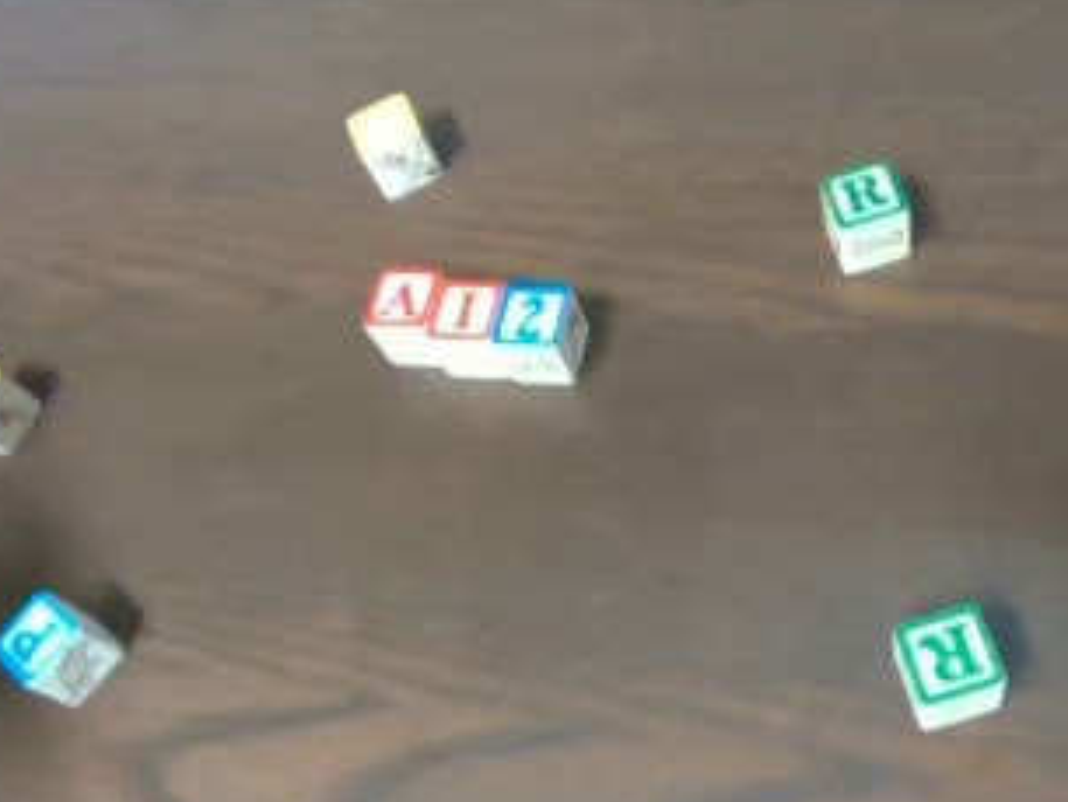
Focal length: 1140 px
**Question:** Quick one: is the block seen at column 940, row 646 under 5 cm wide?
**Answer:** Yes

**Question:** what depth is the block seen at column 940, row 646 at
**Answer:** 37.8 cm

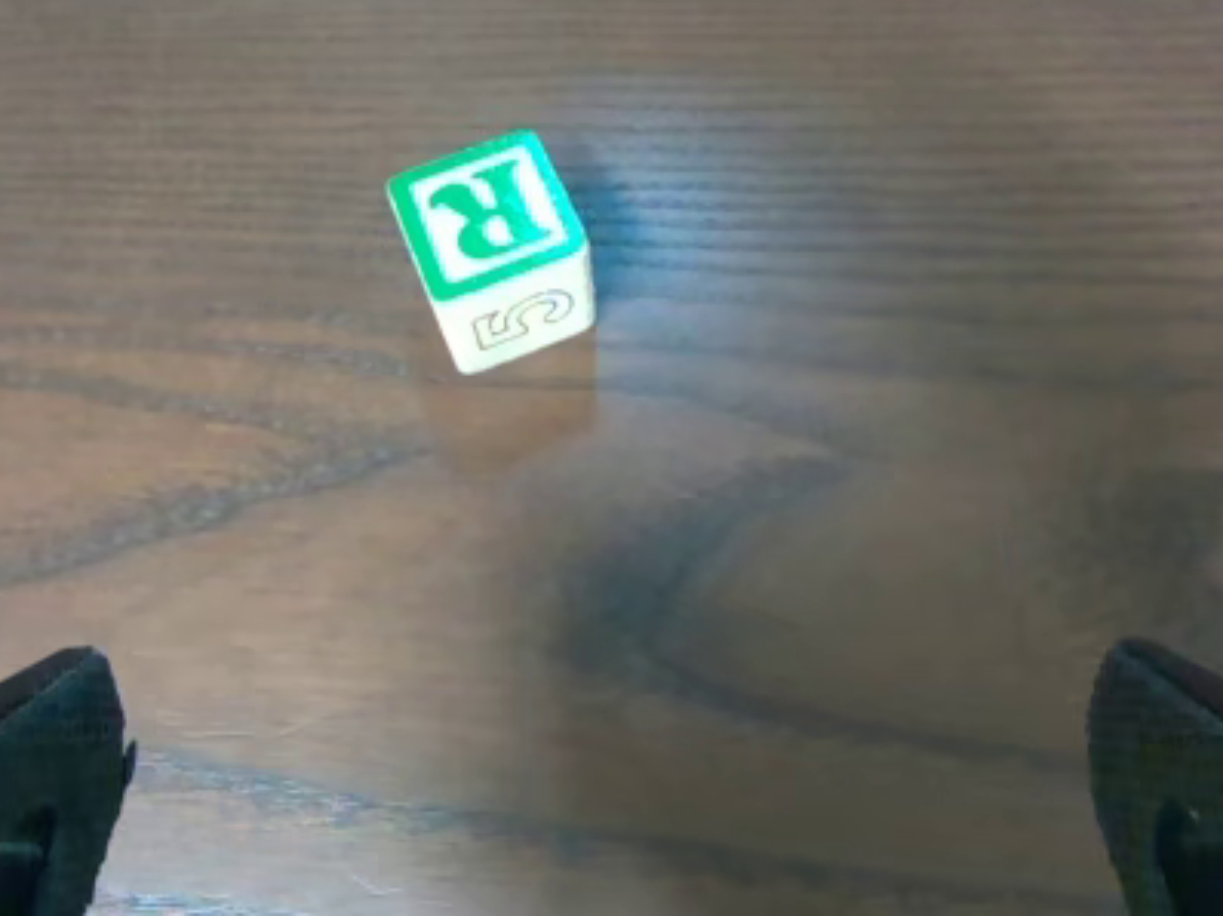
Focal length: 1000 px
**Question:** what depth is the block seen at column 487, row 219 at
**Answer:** 18.0 cm

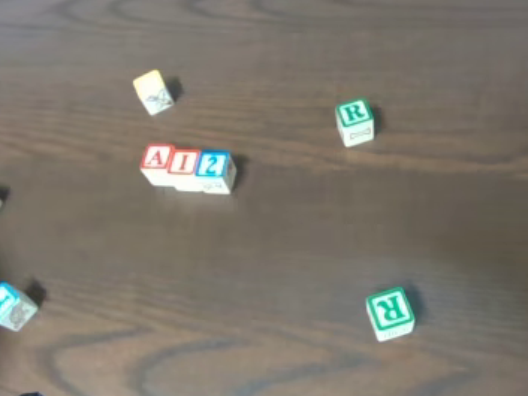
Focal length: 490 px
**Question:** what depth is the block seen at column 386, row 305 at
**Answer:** 37.8 cm

